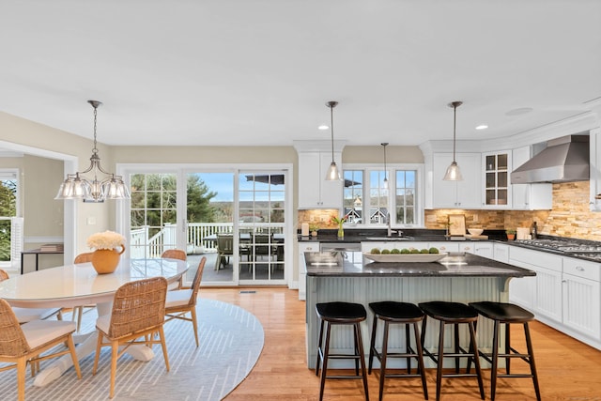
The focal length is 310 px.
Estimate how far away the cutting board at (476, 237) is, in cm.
464.5
